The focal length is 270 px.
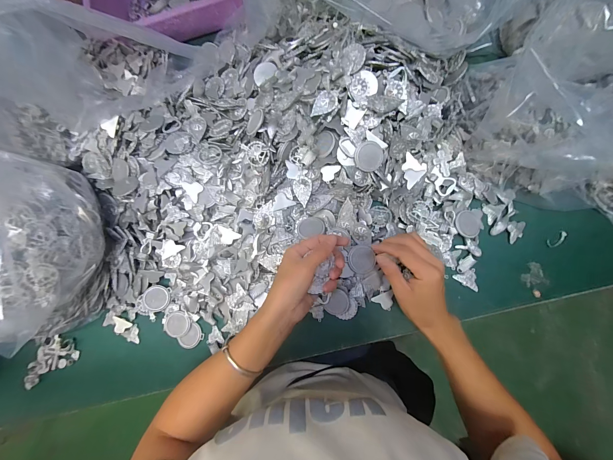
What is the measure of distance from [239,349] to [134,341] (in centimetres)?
24.7

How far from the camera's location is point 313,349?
0.396 meters

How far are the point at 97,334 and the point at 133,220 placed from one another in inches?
8.19

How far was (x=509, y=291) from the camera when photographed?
36.8 cm

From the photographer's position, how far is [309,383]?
1.332ft

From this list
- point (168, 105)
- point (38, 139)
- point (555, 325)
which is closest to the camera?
point (168, 105)

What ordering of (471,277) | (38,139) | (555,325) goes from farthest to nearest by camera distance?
1. (555,325)
2. (38,139)
3. (471,277)

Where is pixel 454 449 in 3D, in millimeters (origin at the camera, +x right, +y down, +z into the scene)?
(133, 197, 240)

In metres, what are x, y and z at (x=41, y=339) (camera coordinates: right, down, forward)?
(-0.451, 0.187, 0.456)

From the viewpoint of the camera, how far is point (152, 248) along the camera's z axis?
41.0 cm

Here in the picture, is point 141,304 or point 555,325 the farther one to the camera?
point 555,325

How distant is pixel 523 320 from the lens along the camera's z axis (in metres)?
1.002

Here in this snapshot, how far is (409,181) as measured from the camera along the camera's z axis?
39.6cm

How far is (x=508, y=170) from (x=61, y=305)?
26.32 inches

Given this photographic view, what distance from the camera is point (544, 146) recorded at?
35.3 centimetres

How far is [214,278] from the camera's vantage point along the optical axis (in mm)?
409

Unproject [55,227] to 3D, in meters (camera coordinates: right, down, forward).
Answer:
(-0.353, -0.003, 0.378)

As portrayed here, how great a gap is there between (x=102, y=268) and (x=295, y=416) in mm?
410

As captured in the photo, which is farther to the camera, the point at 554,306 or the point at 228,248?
the point at 554,306

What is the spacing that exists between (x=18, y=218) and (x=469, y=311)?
0.625 m

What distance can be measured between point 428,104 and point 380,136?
0.088 m

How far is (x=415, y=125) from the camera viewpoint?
37.9 centimetres

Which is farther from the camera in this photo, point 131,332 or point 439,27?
point 131,332
